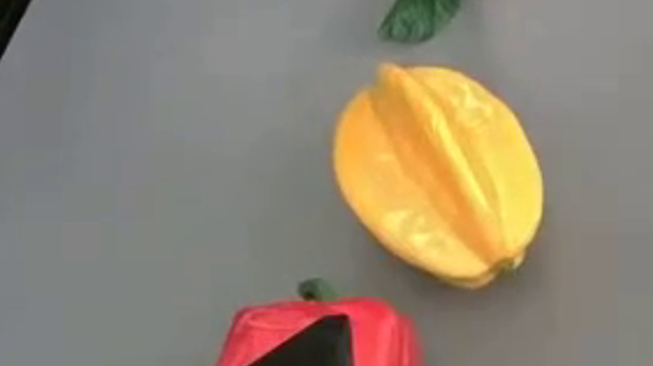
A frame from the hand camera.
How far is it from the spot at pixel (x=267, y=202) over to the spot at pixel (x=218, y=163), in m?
0.036
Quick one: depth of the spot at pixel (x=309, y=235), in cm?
33.8
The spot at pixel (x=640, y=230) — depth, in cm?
30.0
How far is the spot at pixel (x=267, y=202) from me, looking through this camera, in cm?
35.4
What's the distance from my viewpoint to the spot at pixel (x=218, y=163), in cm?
37.4
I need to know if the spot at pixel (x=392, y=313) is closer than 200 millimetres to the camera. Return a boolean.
False
